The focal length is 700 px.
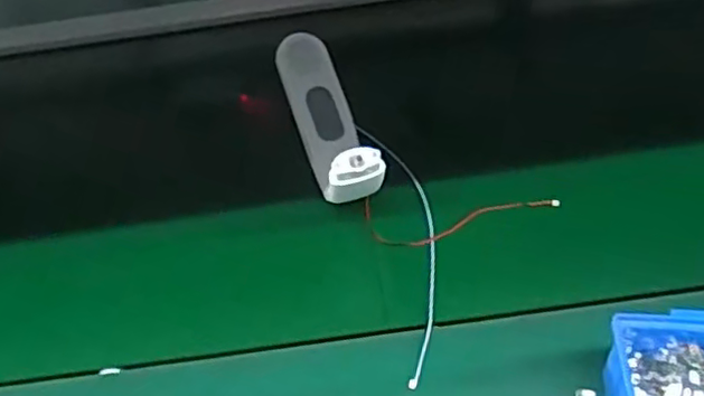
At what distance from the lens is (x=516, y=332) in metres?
0.501

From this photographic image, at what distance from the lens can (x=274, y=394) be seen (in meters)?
0.487

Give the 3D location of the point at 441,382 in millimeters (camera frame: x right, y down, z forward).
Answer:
(60, 124, 492)

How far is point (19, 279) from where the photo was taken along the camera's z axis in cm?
62.7

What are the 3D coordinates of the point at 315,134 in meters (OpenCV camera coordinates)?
(-0.035, -0.059, 0.646)

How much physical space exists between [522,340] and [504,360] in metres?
0.019

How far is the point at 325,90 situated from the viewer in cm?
65.8

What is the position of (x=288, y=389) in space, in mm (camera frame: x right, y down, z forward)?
(-45, 131, 488)

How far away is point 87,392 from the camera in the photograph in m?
0.503

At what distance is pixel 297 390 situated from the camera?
0.488m

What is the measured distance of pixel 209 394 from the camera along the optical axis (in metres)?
0.489

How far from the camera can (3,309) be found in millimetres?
626

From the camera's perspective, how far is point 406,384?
49.3 cm

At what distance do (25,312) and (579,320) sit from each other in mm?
476
